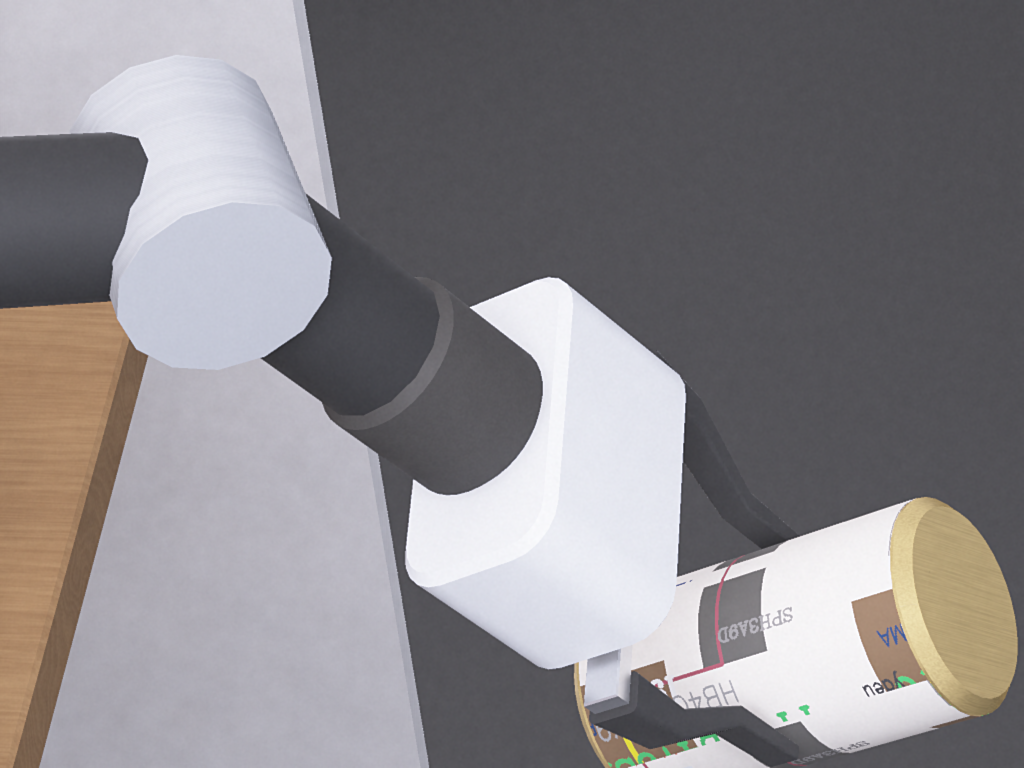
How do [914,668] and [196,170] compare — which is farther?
[914,668]

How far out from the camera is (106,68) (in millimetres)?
1487

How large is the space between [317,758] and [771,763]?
0.98 metres

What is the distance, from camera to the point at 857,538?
0.90 m

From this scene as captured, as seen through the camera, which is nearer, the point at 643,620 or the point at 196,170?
the point at 196,170

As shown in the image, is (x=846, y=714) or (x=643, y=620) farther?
(x=846, y=714)

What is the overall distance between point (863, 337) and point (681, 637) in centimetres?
155.7

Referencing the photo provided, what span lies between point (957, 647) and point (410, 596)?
4.717ft

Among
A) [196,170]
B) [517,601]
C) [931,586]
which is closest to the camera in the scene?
[196,170]

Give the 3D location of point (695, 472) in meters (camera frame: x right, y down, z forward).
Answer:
(0.055, 0.027, 0.937)

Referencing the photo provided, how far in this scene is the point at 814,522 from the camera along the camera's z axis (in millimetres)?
2335

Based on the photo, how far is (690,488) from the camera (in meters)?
2.37

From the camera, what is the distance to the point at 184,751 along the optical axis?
1883mm

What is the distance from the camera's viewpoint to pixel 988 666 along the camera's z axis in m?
0.91

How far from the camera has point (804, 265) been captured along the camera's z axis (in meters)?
2.52

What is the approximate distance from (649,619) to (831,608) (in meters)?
0.07

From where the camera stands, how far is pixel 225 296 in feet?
2.49

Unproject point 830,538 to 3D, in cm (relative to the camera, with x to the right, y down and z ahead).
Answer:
(9.3, 4.5, 91.4)

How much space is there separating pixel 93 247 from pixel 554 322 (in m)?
0.15

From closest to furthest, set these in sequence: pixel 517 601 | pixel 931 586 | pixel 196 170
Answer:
pixel 196 170 → pixel 517 601 → pixel 931 586

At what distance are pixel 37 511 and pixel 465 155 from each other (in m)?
1.53

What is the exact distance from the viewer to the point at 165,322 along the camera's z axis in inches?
29.90

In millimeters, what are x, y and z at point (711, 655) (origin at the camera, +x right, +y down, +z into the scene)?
(59, 80, 920)
